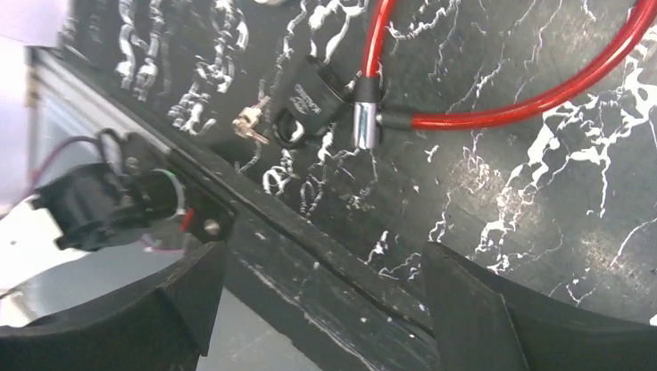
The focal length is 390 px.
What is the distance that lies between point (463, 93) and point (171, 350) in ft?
0.940

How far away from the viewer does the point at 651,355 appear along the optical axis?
0.153 feet

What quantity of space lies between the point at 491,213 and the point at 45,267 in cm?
41.5

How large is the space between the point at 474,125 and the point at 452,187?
0.187 ft

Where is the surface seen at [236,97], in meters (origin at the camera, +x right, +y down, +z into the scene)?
(-0.099, -0.094, 0.420)

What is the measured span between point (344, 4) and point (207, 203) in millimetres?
274

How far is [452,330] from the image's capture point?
110 millimetres

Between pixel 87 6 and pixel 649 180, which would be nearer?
pixel 649 180

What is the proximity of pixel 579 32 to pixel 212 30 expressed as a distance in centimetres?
33.5

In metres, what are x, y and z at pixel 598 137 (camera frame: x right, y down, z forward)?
(0.194, -0.034, 0.277)

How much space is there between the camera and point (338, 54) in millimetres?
355

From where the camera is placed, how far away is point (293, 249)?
1.425 ft

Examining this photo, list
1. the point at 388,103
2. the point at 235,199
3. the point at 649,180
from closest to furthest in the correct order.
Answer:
the point at 649,180, the point at 388,103, the point at 235,199

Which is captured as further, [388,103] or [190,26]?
[190,26]

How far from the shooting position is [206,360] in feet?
1.808

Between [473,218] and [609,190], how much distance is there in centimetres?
9.8

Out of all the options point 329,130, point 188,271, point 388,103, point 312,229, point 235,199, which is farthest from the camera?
point 235,199

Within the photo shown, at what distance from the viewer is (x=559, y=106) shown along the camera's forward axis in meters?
0.284

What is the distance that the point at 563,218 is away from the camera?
298mm

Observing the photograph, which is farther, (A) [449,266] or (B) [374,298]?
(B) [374,298]

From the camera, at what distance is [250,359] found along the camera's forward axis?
505 millimetres

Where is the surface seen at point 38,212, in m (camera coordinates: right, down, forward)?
(-0.269, 0.025, 0.355)

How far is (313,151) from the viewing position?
390mm
